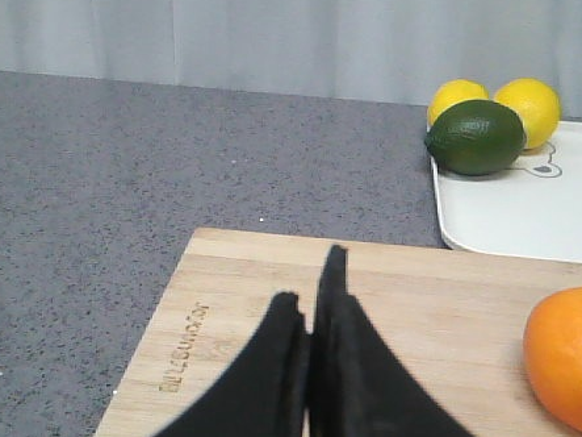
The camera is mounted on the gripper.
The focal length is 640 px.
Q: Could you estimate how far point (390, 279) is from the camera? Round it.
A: Somewhere near 0.42 meters.
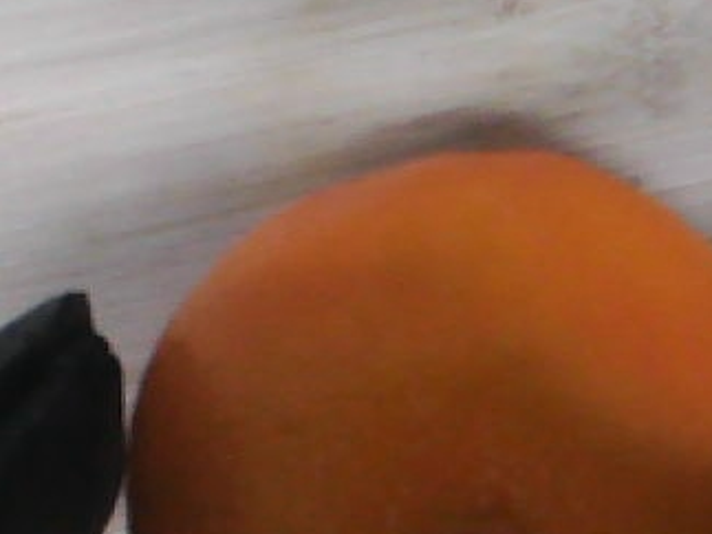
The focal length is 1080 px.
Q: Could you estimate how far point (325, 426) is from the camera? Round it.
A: Somewhere near 0.10 meters.
